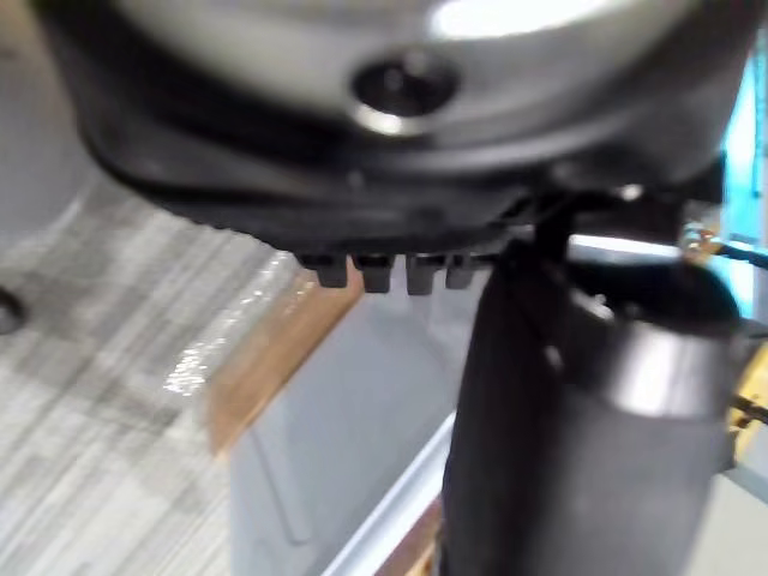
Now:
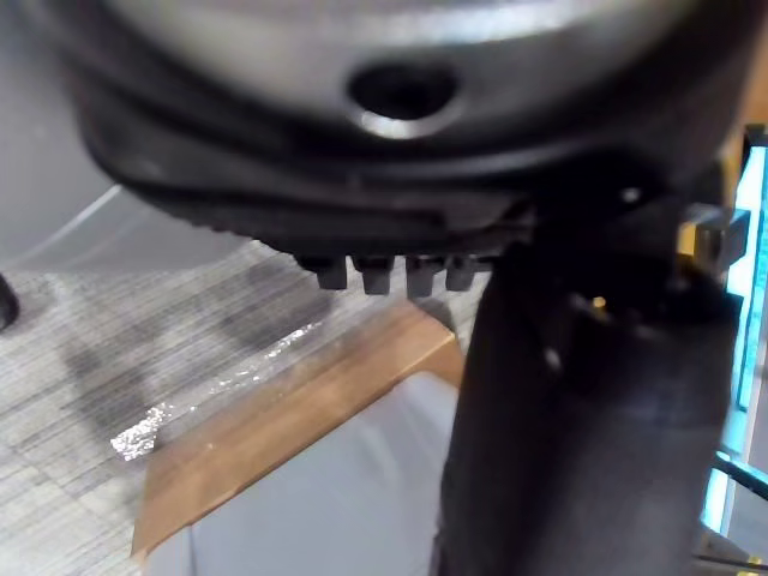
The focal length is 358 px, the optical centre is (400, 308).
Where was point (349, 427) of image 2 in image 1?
[345, 317]
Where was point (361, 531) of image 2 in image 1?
[366, 394]
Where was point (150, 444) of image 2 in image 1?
[200, 379]
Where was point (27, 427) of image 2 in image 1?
[89, 395]
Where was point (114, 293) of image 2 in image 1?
[94, 262]
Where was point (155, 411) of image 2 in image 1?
[188, 352]
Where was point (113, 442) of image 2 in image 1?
[167, 385]
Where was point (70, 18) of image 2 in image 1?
on the gripper
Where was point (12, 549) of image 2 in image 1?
[129, 486]
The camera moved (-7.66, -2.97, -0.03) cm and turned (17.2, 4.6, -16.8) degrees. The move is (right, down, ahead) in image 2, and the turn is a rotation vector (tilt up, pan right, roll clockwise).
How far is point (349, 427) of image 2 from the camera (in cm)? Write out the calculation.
Same point in image 1: (345, 317)
Lens distortion: small
With the camera's turn undone = (345, 317) rotated by (-17.2, -4.6, 16.8) degrees = (295, 406)
Disparity in x = 295 - 349 = -54 px
Pixels from centre = 295 - 400 = -105 px
Depth = (focal length · move right - pixels from centre · move ahead) / disparity = (358 · (-7.66) - (-105) · (-0.03)) / (-54) = (-2742.28 - 3.15) / (-54) = -2745.43 / (-54) = 50.8 cm
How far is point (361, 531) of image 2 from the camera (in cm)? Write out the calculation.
Same point in image 1: (366, 394)
Lens distortion: small
With the camera's turn undone = (366, 394) rotated by (-17.2, -4.6, 16.8) degrees = (287, 500)
Disparity in x = 287 - 361 = -74 px
Pixels from centre = 287 - 400 = -113 px
Depth = (focal length · move right - pixels from centre · move ahead) / disparity = (358 · (-7.66) - (-113) · (-0.03)) / (-74) = (-2742.28 - 3.39) / (-74) = -2745.67 / (-74) = 37.1 cm
